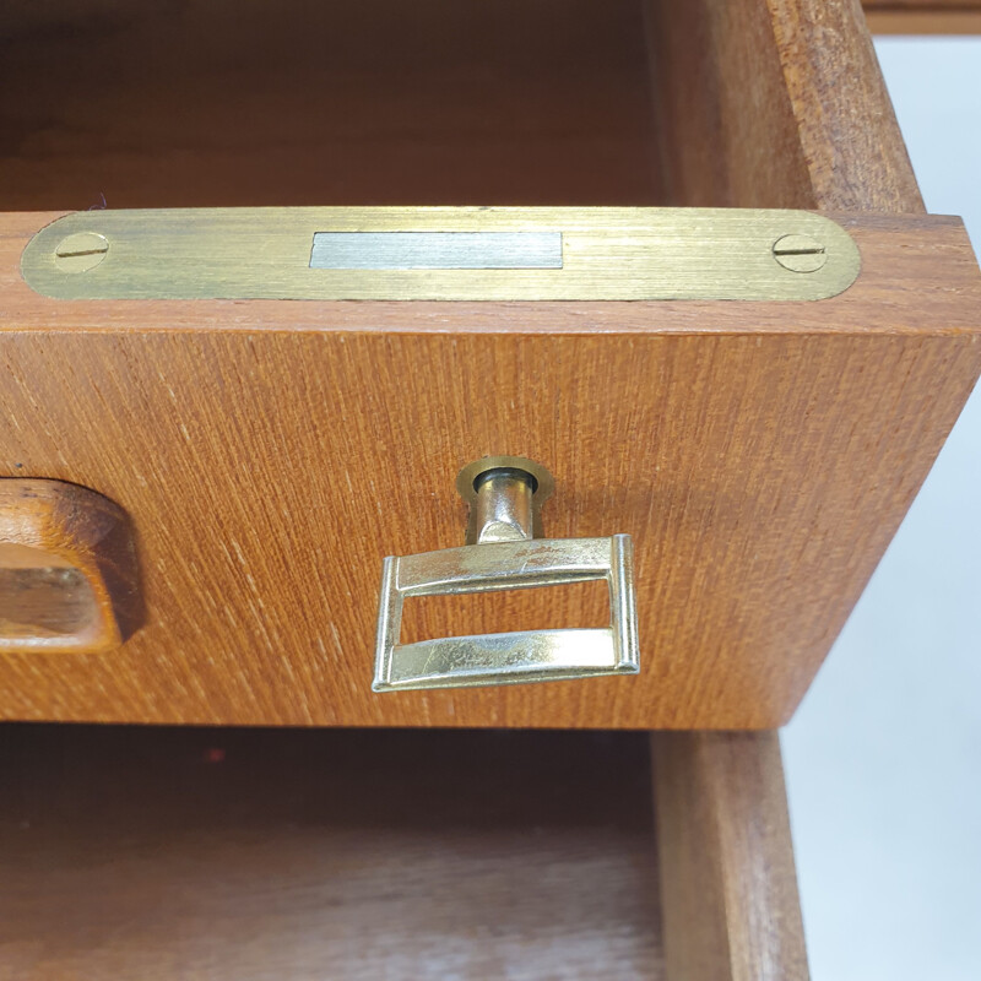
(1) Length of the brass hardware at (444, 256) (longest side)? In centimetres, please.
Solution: 7.7 centimetres
